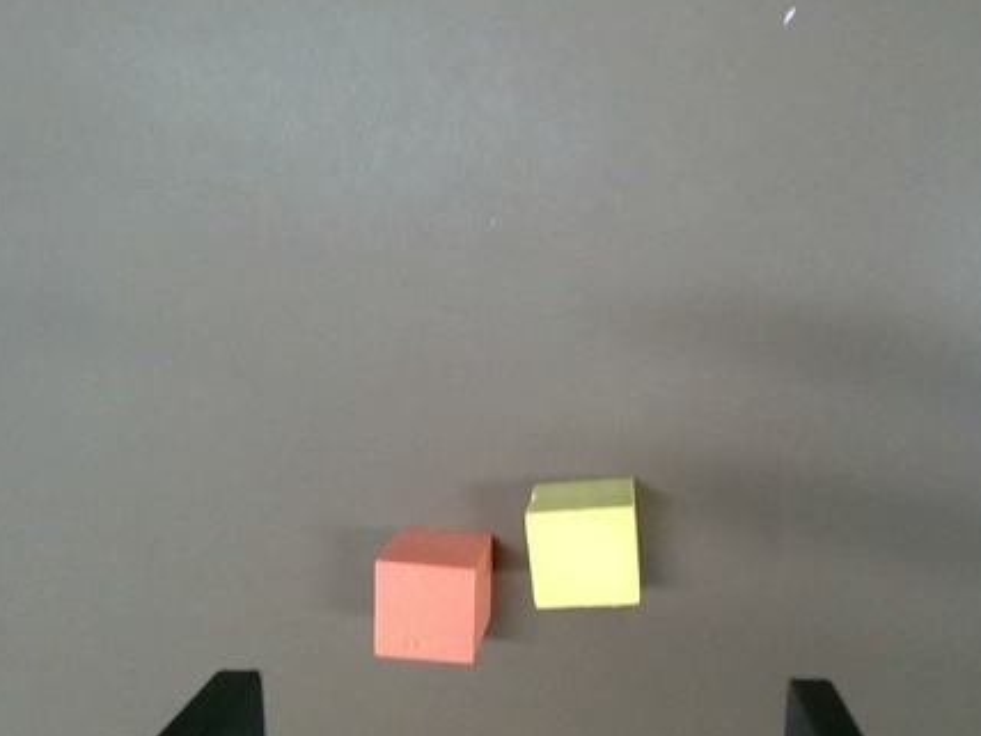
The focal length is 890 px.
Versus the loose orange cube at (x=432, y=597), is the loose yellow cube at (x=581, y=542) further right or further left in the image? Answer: right
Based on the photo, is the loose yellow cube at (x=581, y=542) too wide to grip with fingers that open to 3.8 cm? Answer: yes
